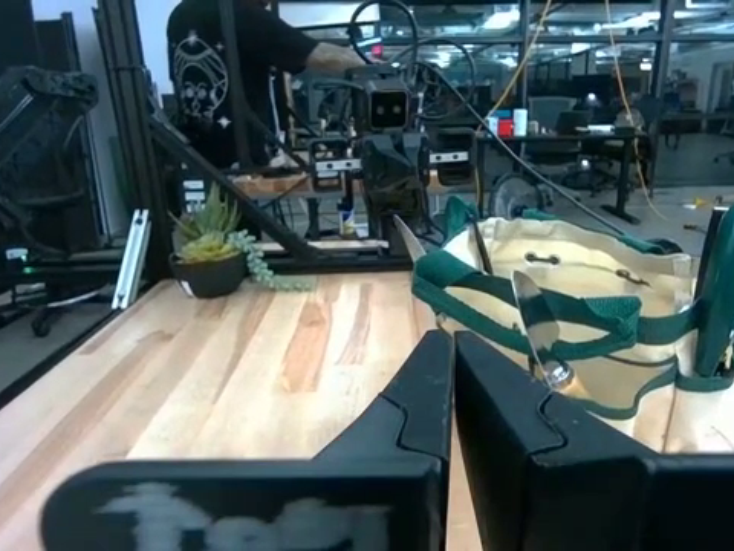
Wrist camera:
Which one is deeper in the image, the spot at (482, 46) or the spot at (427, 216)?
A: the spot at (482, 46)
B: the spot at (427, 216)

A

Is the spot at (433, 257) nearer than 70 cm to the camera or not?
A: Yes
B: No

A

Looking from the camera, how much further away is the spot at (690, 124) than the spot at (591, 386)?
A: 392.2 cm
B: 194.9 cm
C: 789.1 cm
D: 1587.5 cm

A

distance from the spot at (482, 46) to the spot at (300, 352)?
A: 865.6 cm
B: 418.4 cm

B

